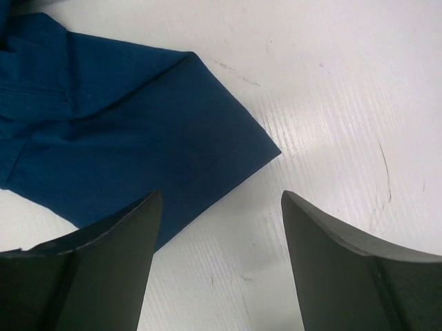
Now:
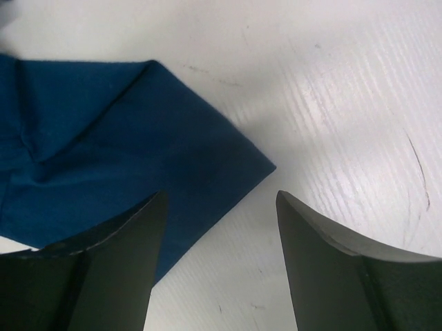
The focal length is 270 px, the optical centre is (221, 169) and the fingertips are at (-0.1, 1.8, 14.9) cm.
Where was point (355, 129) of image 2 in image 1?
[341, 131]
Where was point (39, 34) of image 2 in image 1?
[93, 14]
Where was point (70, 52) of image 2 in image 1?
[117, 34]
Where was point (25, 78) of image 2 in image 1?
[73, 47]
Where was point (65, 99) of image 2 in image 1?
[109, 70]
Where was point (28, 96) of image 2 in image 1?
[75, 62]
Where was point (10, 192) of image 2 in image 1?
[28, 148]
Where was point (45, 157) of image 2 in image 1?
[84, 115]
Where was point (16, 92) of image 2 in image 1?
[68, 56]
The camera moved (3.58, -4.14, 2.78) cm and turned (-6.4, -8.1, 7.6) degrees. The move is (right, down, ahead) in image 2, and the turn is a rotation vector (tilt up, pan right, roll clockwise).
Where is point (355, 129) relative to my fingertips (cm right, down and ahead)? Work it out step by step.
Match in image 1: (341, 131)
Lens distortion: small
With the camera's turn undone = (341, 131) rotated by (6.4, 8.1, -7.6) degrees = (385, 75)
Shift in y = 75 - 129 = -54 px
Pixels from centre = 75 - 169 = -94 px
Depth = (focal length * move down - pixels from centre * move ahead) / shift = (270 * (-4.14) - (-94) * 2.78) / (-54) = (-1117.8 - (-261.32)) / (-54) = -856.48 / (-54) = 15.9 cm
Right of the camera = (x - centre x) * depth / focal length = (355 - 221) * 15.9 / 270 = 7.9 cm
Down from the camera = (y - centre y) * depth / focal length = (129 - 169) * 15.9 / 270 = -2.4 cm
From the fingertips = (right, down, depth) - fingertips = (7.9, -2.4, 15.9) - (-0.1, 1.8, 14.9) = (8.0, -4.2, 1.0) cm
Between the fingers? no
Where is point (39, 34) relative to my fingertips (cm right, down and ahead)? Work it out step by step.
Match in image 1: (93, 14)
Lens distortion: small
With the camera's turn undone = (93, 14) rotated by (6.4, 8.1, -7.6) degrees = (109, -1)
Shift in x = 109 - 39 = 70 px
Pixels from centre = 109 - 221 = -112 px
Depth = (focal length * move right - pixels from centre * move ahead) / shift = (270 * 3.58 - (-112) * 2.78) / 70 = (966.6 - (-311.36)) / 70 = 1277.96 / 70 = 18.3 cm
Right of the camera ≈ -12.5 cm
Down from the camera ≈ -9.3 cm
From the fingertips = (right, down, depth) - fingertips = (-12.5, -9.3, 18.3) - (-0.1, 1.8, 14.9) = (-12.4, -11.1, 3.4) cm
Between the fingers? no
